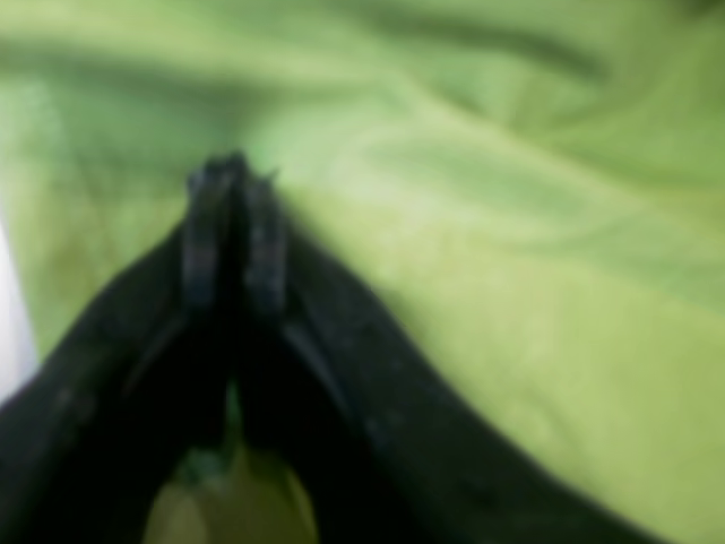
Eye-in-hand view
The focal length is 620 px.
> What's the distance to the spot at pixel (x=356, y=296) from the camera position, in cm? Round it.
9 cm
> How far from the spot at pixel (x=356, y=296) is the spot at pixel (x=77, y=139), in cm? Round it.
7 cm
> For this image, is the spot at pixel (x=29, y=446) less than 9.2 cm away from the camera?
yep
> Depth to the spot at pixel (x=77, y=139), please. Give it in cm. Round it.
12 cm
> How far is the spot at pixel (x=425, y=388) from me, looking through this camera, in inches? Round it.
3 in
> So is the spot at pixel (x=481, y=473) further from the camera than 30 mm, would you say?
yep
